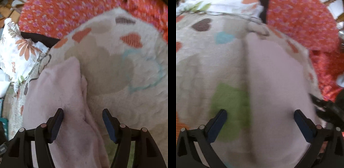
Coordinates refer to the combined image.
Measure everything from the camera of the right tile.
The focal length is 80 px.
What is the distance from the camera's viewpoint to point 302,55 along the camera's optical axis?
37.8 centimetres

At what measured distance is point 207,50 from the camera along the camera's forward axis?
4.99 inches

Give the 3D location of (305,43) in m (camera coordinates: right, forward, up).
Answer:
(0.341, 0.468, 0.303)

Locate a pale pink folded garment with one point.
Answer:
(278, 82)

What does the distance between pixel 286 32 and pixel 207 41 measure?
17.77 inches

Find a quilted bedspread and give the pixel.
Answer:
[197,72]

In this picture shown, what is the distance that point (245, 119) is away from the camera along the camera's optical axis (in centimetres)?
11.4

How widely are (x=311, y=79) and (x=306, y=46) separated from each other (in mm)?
327

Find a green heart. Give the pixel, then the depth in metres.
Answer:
(230, 110), 0.109 metres

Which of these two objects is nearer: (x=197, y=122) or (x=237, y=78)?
(x=197, y=122)

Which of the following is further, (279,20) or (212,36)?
(279,20)

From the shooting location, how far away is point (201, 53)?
117 millimetres

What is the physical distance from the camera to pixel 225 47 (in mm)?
149

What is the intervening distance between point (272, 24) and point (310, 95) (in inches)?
16.44

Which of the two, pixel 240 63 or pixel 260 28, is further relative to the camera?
pixel 260 28

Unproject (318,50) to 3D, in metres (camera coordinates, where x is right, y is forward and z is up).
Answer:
(0.474, 0.475, 0.276)

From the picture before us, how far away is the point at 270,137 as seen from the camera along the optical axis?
0.347 feet

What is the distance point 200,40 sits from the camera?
124mm

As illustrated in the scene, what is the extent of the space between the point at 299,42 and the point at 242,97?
22.03 inches

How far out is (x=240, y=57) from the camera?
15.3 cm
